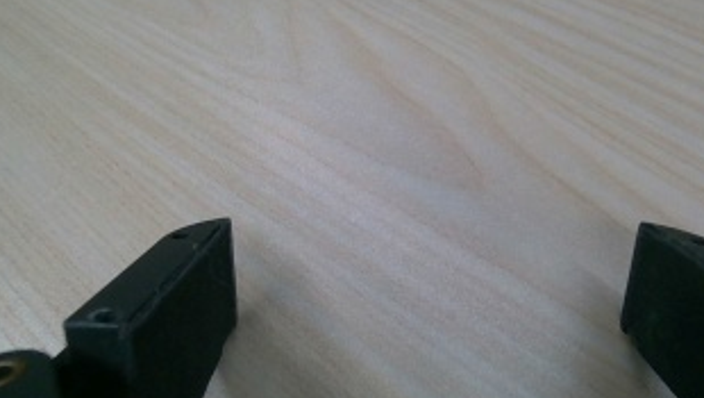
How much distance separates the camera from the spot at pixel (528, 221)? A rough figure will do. 4 inches
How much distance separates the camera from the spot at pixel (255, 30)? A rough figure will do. 6 inches
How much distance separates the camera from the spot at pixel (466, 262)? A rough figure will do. 4 inches
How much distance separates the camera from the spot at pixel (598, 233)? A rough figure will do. 4 inches
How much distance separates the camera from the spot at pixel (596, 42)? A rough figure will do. 5 inches
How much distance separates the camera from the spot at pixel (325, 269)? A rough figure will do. 4 inches
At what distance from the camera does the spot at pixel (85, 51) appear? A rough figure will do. 6 inches
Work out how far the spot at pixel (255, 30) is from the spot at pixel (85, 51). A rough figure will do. 2 inches
